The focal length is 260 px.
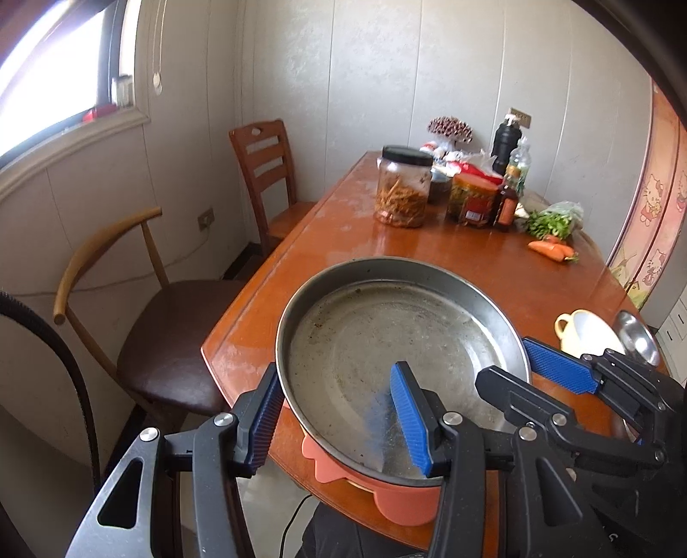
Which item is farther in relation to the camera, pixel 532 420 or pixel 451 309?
pixel 451 309

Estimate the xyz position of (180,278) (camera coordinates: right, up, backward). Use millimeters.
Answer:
(-701, 92, -1001)

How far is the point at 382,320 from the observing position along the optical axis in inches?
6.29

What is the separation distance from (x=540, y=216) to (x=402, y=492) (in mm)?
675

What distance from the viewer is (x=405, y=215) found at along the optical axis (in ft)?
1.456

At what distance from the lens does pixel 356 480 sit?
13.4 centimetres

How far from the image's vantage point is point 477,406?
0.405 ft

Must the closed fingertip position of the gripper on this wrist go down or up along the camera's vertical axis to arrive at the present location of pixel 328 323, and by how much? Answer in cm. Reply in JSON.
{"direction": "up", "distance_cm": 2.1}

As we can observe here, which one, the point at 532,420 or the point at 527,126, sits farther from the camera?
the point at 527,126

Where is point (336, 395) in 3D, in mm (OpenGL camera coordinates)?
(-2, -47, -124)

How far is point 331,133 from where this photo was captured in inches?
43.31

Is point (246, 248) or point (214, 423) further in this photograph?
point (246, 248)

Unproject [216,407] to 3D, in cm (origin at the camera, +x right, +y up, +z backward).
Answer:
(-28.0, -24.1, -51.1)

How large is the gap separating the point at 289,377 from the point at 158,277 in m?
0.870

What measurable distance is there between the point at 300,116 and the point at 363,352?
4.330 feet

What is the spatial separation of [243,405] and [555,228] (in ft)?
2.306

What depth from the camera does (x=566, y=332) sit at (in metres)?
0.235

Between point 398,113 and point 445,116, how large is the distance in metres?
0.220

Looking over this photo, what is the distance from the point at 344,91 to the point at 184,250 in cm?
102.3

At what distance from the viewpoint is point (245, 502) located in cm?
65.1

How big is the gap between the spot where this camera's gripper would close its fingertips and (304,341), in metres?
0.024

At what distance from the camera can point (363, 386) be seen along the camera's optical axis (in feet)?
0.429

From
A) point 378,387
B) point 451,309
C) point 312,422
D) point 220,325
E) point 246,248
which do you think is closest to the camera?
point 312,422

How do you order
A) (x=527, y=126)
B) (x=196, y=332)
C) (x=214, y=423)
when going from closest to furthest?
(x=214, y=423) < (x=196, y=332) < (x=527, y=126)

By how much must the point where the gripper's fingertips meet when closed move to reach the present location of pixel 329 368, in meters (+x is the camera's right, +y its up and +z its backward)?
(-0.006, -0.001, -0.003)

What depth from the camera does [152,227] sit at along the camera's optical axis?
767 mm

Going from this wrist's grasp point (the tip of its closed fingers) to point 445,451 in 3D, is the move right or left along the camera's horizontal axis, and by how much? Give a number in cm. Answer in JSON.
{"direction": "right", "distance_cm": 3.2}
